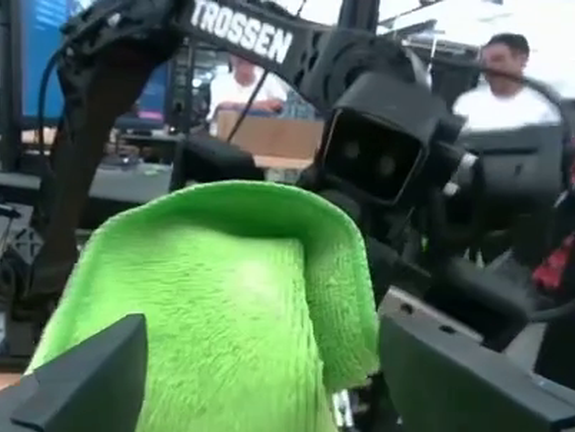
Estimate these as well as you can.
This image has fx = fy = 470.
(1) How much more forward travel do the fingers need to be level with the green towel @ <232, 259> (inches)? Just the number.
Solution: 1.7
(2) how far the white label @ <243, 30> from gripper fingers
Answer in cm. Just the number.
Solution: 31.5
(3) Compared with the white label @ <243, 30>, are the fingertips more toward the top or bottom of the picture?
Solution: Bottom.
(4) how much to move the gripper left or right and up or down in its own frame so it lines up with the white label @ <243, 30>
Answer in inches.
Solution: 0.2 right; 4.0 up
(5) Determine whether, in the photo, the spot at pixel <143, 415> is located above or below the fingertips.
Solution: Below.
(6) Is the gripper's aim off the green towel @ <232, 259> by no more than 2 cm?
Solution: Yes.
